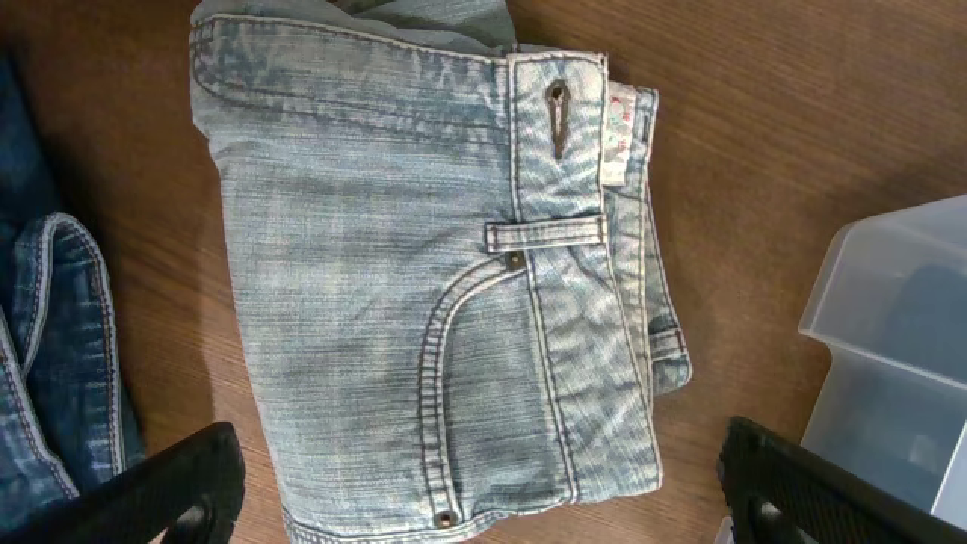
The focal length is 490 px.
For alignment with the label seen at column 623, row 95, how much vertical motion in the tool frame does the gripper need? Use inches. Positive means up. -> +1.9
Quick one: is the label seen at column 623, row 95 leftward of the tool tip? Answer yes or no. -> No
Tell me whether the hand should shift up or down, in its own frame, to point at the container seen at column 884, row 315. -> down
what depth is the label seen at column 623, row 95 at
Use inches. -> 8.7
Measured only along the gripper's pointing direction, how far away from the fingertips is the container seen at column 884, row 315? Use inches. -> 4.2
